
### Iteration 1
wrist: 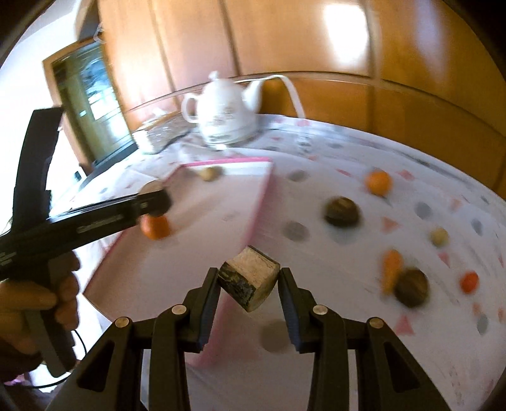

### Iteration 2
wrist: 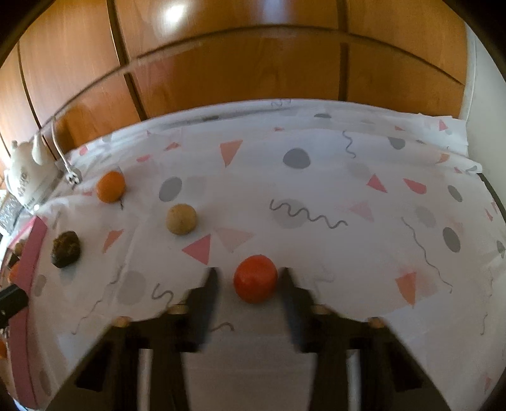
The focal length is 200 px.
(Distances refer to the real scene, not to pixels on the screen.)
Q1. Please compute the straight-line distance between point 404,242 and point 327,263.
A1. 7.7 cm

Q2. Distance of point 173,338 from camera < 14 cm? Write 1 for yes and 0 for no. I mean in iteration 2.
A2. 1

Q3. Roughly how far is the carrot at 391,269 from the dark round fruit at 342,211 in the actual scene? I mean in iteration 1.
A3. 8.8 cm

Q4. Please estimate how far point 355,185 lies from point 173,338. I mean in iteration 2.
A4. 18.9 cm

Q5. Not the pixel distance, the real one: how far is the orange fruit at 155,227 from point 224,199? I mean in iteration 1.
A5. 11.0 cm

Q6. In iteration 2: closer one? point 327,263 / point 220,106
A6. Point 327,263

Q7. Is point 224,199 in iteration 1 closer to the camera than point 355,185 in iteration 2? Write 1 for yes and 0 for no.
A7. 0

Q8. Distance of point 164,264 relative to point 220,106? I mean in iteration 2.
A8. 27.3 cm

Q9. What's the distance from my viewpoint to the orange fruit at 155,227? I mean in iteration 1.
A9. 23.1 cm

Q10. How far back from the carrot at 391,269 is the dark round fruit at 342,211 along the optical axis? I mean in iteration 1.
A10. 5.3 cm

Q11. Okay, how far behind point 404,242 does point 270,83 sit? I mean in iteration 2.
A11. 14.3 cm

